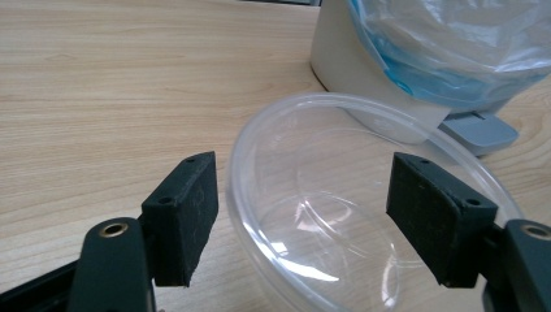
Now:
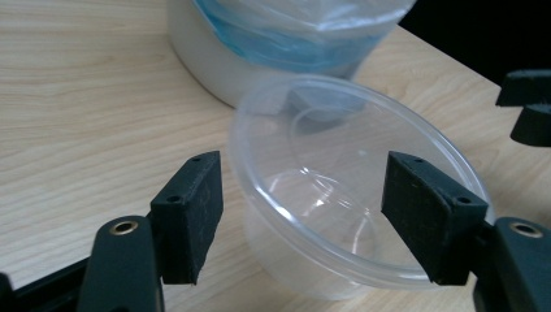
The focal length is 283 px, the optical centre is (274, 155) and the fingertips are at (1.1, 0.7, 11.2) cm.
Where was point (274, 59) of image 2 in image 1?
[440, 95]
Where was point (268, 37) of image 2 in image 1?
[441, 76]
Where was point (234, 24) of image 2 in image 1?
[410, 65]
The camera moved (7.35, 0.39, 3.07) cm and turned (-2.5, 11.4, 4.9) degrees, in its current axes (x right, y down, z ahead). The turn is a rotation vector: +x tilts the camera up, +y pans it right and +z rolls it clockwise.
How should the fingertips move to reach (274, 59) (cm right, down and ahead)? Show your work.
Match in image 1: (440, 95)
Lens distortion: small
With the camera's turn undone = (440, 95) rotated by (2.5, -11.4, -4.9) degrees = (367, 77)
Parallax in x = 367 - 274 = 93 px
Pixels from centre = 367 - 274 = 93 px
Depth = (focal length * move right - pixels from centre * move ahead) / parallax = (283 * 7.35 - 93 * 3.07) / 93 = (2080.05 - 285.51) / 93 = 1794.54 / 93 = 19.3 cm
Right of the camera = (x - centre x) * depth / focal length = (274 - 274) * 19.3 / 283 = 0.0 cm
Down from the camera = (y - centre y) * depth / focal length = (59 - 155) * 19.3 / 283 = -6.5 cm
Offset = (right, down, depth) - fingertips = (0.0, -6.5, 19.3) - (1.1, 0.7, 11.2) = (-1.1, -7.2, 8.1) cm
Between the fingers? no
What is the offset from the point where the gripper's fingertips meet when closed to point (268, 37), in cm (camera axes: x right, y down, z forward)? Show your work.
Match in image 1: (441, 76)
Lens distortion: small
With the camera's turn undone = (441, 76) rotated by (2.5, -11.4, -4.9) degrees = (367, 59)
Parallax in x = 367 - 268 = 99 px
Pixels from centre = 367 - 274 = 93 px
Depth = (focal length * move right - pixels from centre * move ahead) / parallax = (283 * 7.35 - 93 * 3.07) / 99 = (2080.05 - 285.51) / 99 = 1794.54 / 99 = 18.1 cm
Right of the camera ≈ -0.4 cm
Down from the camera ≈ -7.7 cm
Offset = (right, down, depth) - fingertips = (-0.4, -7.7, 18.1) - (1.1, 0.7, 11.2) = (-1.5, -8.4, 6.9) cm
Between the fingers? no
